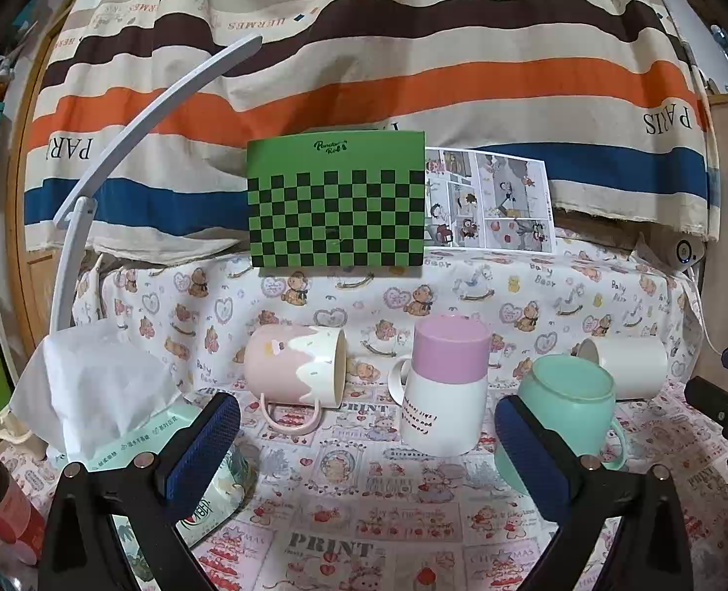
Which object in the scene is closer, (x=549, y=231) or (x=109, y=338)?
(x=109, y=338)

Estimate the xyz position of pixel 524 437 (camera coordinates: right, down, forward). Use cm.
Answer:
(5.1, 4.4, 7.8)

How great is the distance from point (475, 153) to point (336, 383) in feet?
1.22

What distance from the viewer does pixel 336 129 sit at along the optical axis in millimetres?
359

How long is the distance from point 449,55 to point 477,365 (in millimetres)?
426

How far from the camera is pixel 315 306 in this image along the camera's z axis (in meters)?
0.32

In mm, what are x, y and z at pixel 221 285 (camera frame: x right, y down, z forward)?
(-167, -12, 326)

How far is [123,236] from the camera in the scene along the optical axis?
0.979 ft

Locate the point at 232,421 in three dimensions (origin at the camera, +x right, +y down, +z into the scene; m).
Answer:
(-0.048, 0.046, 0.097)

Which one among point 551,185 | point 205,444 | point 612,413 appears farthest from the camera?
point 551,185

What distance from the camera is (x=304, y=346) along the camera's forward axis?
0.880 feet

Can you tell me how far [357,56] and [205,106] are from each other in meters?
0.20

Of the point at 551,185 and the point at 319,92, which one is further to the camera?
the point at 551,185

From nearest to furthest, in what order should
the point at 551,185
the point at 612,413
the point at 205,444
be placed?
the point at 205,444 → the point at 612,413 → the point at 551,185

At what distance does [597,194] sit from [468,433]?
387 millimetres

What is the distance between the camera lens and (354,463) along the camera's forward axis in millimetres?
218

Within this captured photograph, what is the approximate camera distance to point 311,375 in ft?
0.85

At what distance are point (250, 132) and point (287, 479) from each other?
378mm

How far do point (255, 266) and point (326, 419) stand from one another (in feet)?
0.56

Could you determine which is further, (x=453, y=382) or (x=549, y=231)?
(x=549, y=231)

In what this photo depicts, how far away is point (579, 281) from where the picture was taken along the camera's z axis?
0.29 meters

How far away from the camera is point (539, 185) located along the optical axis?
391 millimetres

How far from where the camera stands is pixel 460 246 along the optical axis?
38.6 cm
